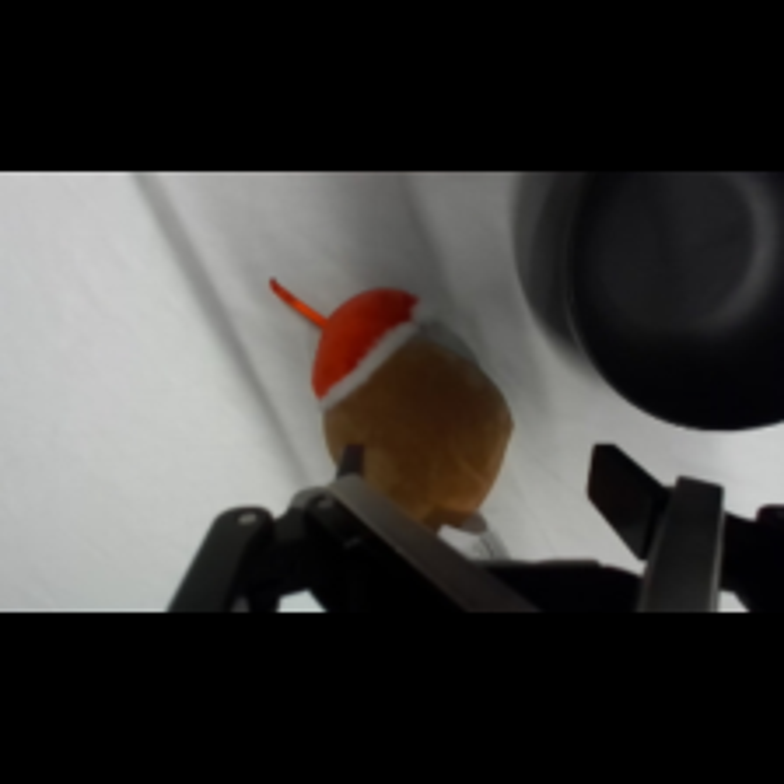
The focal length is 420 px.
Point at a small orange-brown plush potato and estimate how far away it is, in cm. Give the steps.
Location: (435, 432)
Edges: (330, 442), (439, 343)
Span in pixels = √((439 − 330)² + (442 − 343)²) = 147 px
Actual span ≈ 7.6 cm
Depth = focal length × actual span / span in pixels = 420 × 7.6 / 147 = 21.7 cm
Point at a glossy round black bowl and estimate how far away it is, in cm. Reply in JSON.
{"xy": [677, 278], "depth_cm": 25.1}
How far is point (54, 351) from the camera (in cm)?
27.2
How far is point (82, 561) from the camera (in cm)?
31.4
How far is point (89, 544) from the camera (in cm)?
31.0
